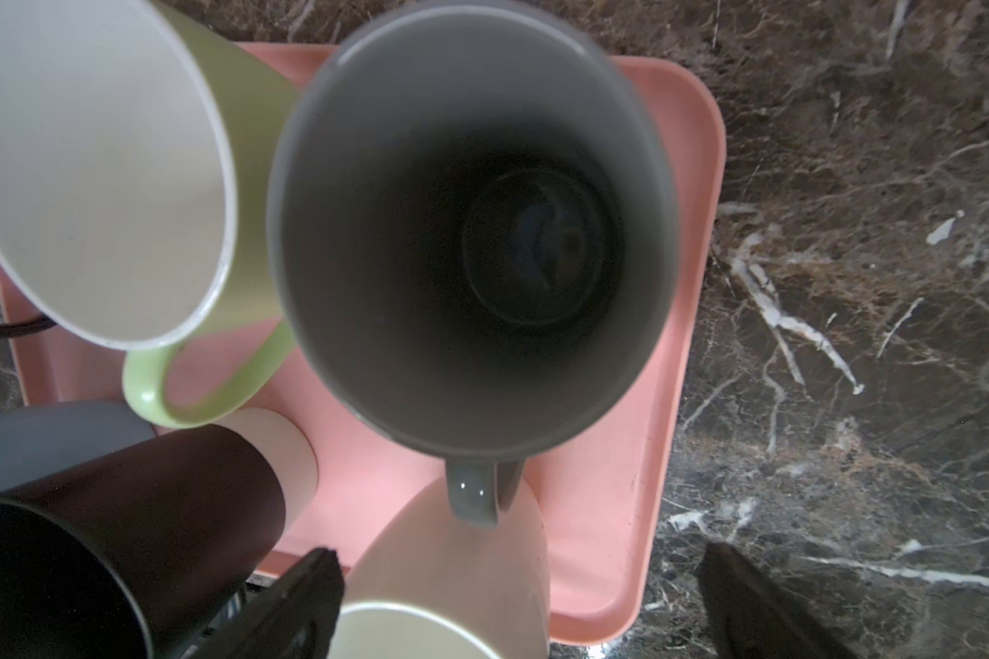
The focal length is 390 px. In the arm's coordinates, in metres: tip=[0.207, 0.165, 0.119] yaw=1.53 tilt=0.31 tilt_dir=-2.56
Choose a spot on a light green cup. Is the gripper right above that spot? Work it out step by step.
Light green cup: at (126, 117)
Spot straight below the gripper: (556, 401)
Gap right in the image ≈ -0.126 m
Gap up in the image ≈ 0.108 m
Image right, in the arm's axes = (cos(yaw), sin(yaw)) = (cos(1.53), sin(1.53)) = (0.041, 0.999)
Image up, in the arm's axes = (-sin(yaw), cos(yaw)) = (-0.999, 0.041)
Move = gap right × image right + gap up × image up = -0.126 × (0.041, 0.999) + 0.108 × (-0.999, 0.041) = (-0.113, -0.121) m
New position = tip + move = (0.207, 0.165) + (-0.113, -0.121) = (0.094, 0.044) m
Distance to move = √((-0.113)² + (-0.121)²) = 0.166 m
Lined up (within 0.02 m)? 0.166 ≥ 0.02, so no
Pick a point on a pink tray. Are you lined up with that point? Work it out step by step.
Pink tray: at (597, 479)
Spot straight below the gripper: (556, 401)
Gap right in the image ≈ 0.023 m
Gap up in the image ≈ -0.038 m
Image right, in the arm's axes = (cos(yaw), sin(yaw)) = (cos(1.53), sin(1.53)) = (0.041, 0.999)
Image up, in the arm's axes = (-sin(yaw), cos(yaw)) = (-0.999, 0.041)
Move = gap right × image right + gap up × image up = 0.023 × (0.041, 0.999) + (-0.038) × (-0.999, 0.041) = (0.039, 0.021) m
New position = tip + move = (0.207, 0.165) + (0.039, 0.021) = (0.246, 0.186) m
Distance to move = √(0.039² + 0.021²) = 0.044 m
Lined up (within 0.02 m)? 0.044 ≥ 0.02, so no
